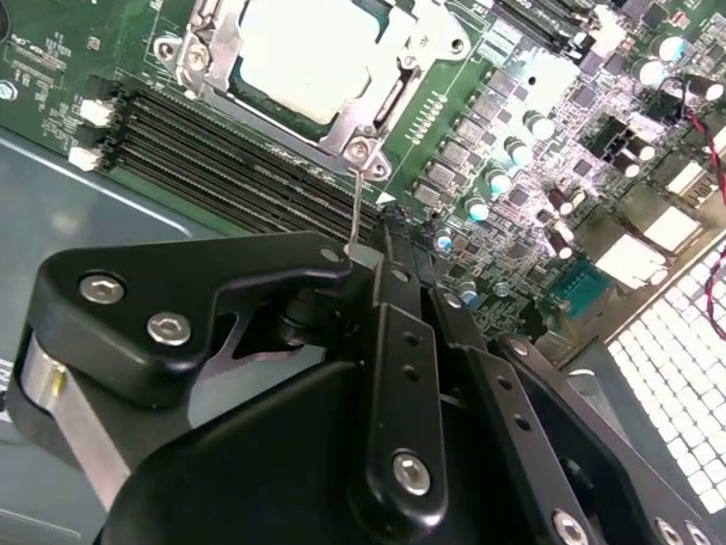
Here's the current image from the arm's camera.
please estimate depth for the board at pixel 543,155 19.6 centimetres
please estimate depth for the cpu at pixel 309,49 17.0 centimetres
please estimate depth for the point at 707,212 18.3 centimetres
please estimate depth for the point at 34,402 7.8 centimetres
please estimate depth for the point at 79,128 17.7 centimetres
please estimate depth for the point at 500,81 17.4 centimetres
